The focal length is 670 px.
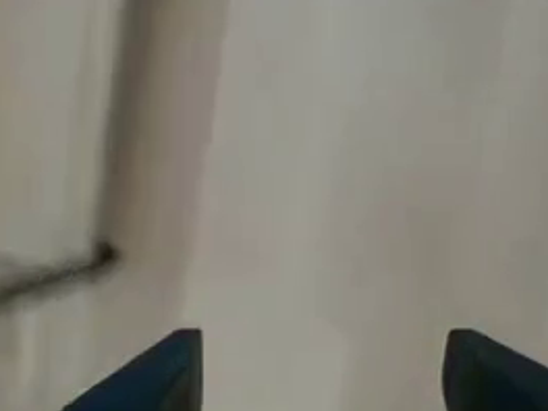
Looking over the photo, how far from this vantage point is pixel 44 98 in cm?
33.1

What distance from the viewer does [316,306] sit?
1.176ft

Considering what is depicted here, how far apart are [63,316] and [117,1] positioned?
0.578 feet

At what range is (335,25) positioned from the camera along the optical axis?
1.161 feet

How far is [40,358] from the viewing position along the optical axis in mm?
383

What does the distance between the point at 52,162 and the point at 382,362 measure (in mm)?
198

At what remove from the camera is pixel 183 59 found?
0.366 m

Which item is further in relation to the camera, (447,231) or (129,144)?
(129,144)

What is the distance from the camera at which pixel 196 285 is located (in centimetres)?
36.8

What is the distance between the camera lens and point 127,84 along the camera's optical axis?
371mm

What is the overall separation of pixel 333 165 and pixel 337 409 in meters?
0.132

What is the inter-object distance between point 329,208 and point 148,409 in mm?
286

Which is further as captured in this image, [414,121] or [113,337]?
[113,337]

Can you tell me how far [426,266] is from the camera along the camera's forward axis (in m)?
0.349

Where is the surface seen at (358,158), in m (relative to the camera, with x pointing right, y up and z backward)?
(0.043, 0.024, -0.353)

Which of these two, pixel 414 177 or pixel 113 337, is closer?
pixel 414 177

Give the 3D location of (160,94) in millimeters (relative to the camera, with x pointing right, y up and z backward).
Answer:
(-62, 60, -368)

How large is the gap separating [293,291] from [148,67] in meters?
0.144

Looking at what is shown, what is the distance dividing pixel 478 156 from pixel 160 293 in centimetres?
18.4

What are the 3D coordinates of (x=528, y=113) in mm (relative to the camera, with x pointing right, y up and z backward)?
(126, 45, -340)

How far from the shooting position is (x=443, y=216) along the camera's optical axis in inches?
13.68
